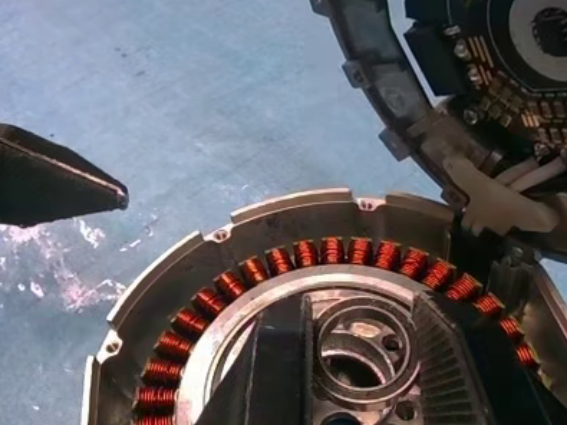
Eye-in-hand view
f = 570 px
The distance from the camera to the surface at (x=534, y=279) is 11.0 cm.
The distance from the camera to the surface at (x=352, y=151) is 19.8 cm.
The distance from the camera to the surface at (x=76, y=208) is 14.8 cm.
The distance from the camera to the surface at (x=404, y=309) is 11.2 cm.
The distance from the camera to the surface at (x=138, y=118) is 22.7 cm.
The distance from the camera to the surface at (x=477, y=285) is 11.8 cm.
